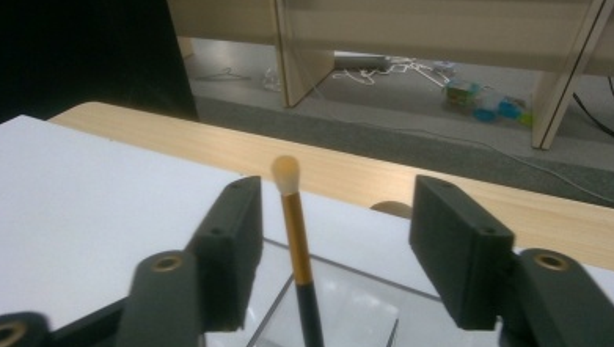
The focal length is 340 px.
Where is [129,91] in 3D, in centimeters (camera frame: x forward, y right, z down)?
(141.5, -73.4, -33.8)

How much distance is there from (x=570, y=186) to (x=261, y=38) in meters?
1.388

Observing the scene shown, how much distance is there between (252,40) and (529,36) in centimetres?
112.0

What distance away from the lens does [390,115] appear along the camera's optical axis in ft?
5.435

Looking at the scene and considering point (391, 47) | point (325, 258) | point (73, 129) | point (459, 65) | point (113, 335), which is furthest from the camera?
point (459, 65)

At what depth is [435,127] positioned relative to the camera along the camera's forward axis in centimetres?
154.5

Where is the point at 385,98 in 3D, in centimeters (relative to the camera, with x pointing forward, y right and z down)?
(178.6, 41.0, -39.3)

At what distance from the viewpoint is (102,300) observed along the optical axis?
0.796 feet

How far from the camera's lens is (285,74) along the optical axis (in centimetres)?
163.5

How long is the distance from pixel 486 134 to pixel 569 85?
14.04 inches

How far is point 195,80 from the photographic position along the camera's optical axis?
6.960 feet

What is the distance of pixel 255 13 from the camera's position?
1.511 metres

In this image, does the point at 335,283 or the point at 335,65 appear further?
the point at 335,65

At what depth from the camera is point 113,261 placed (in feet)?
0.887

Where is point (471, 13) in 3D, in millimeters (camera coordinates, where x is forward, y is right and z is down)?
(1182, 571, -555)

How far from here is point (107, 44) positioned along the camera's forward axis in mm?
1294

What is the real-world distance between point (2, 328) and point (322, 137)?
1.510m

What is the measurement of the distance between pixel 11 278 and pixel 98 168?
0.140 m

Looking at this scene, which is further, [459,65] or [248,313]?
[459,65]

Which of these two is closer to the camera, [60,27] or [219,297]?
[219,297]

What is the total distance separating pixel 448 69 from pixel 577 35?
91.2cm

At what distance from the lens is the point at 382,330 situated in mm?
210

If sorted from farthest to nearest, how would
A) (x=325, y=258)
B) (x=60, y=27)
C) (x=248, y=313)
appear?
(x=60, y=27) → (x=325, y=258) → (x=248, y=313)
